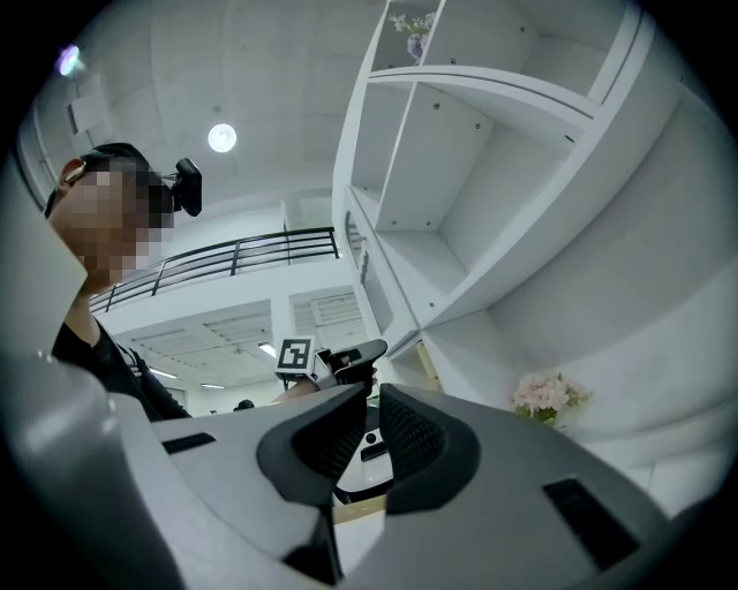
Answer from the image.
The surface at (339, 198) closer than the surface at (526, 341)?
Answer: no
What's the front-to-back distance from the surface at (494, 415) to the surface at (279, 197), relative to the camera (cm)?
Answer: 324.0 centimetres
does the surface at (374, 310) exceed 38 centimetres in distance from the camera
Answer: yes
Tell me how far into the scene the surface at (516, 353) sits, measured from the camera. (in cm)
Answer: 36.6 centimetres
The surface at (249, 308) to the surface at (526, 341), how far (cm)?
Answer: 250.3 centimetres
For this image, determine the depth of the surface at (249, 308). (in cm)
Answer: 193.6 centimetres
